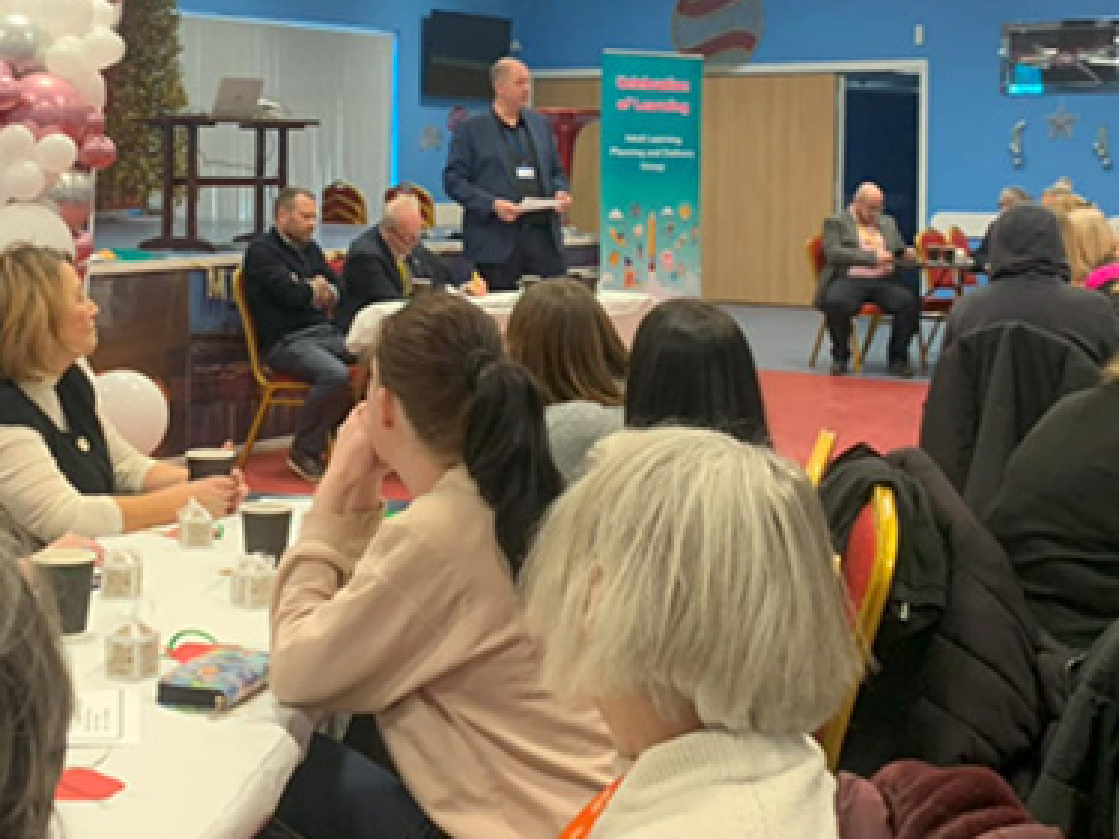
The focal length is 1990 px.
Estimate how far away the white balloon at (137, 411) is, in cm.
587.5
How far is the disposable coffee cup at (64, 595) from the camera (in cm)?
278.9
